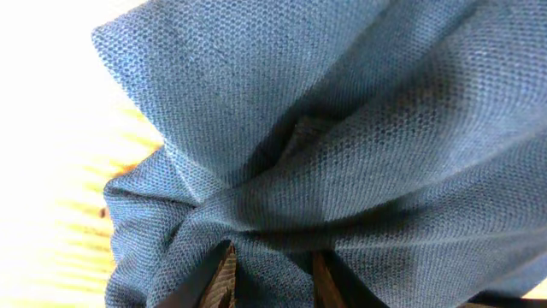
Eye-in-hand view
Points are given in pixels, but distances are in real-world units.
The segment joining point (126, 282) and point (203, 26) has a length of nine centimetres.
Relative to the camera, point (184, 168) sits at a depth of eight centimetres.
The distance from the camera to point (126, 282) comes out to ten centimetres.
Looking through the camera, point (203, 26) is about seven centimetres away.
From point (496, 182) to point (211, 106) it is nine centimetres.
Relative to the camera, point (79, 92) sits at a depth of seven centimetres.
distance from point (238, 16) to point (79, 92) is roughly five centimetres
